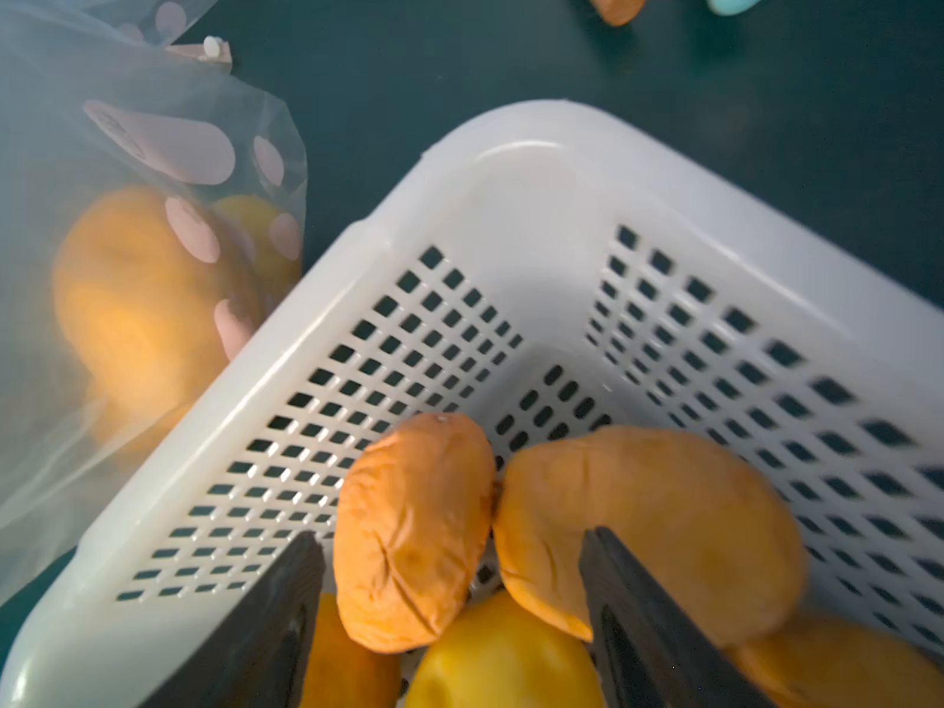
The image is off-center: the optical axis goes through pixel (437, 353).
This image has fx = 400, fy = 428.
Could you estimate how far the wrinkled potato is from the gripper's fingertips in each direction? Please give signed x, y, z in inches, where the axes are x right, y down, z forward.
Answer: [-0.4, 0.3, 1.1]
